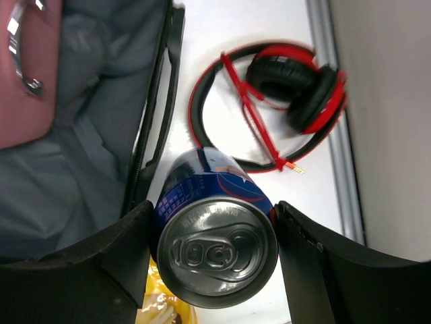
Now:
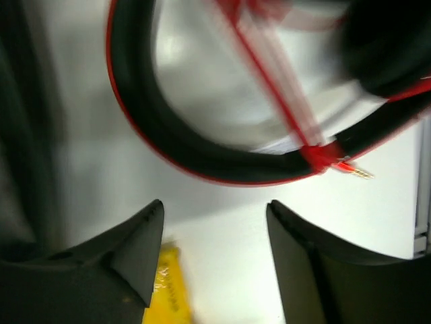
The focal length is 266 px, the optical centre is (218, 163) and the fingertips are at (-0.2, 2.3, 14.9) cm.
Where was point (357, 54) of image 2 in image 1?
[293, 116]
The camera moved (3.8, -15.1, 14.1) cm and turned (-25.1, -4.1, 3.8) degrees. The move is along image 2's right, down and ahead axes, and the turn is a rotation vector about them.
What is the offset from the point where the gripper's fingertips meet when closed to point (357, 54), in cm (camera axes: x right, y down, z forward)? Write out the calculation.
In image 1: (293, 116)
Lens distortion: small
Without the rotation = (293, 116) rotated by (25.1, 4.1, -3.8) degrees = (324, -35)
Shift in y = -35 - 54 = -89 px
Pixels from centre = -35 - 163 = -198 px
Depth = (focal length × move down - pixels from centre × move ahead) / shift = (266 × (-15.1) - (-198) × 14.1) / (-89) = (-4016.6 - (-2791.8)) / (-89) = -1224.8 / (-89) = 13.8 cm
Right of the camera = (x - centre x) × depth / focal length = (357 - 218) × 13.8 / 266 = 7.2 cm
Down from the camera = (y - centre y) × depth / focal length = (54 - 163) × 13.8 / 266 = -5.7 cm
From the fingertips = (right, down, depth) - fingertips = (7.2, -5.7, 13.8) - (-0.2, 2.3, 14.9) = (7.4, -8.0, -1.1) cm
Between the fingers? no
